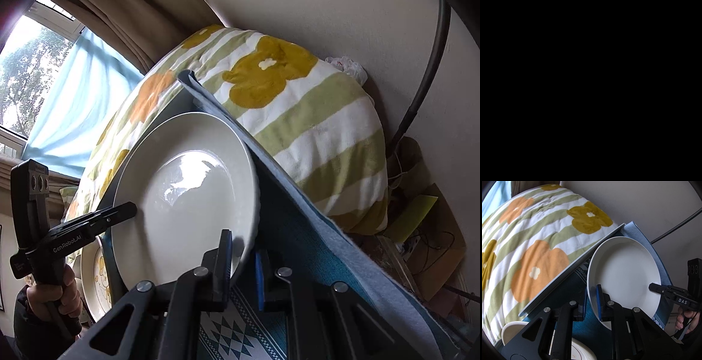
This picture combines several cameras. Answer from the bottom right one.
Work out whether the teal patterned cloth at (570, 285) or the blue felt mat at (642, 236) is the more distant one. The blue felt mat sits farther back.
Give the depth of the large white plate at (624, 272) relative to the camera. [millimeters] 157 mm.
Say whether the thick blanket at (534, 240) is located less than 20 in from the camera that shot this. yes
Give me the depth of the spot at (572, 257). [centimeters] Around 34.8 cm.
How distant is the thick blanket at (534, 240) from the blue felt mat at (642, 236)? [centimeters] It's about 40.6 cm.
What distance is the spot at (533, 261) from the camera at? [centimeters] I'd say 27.7 cm.
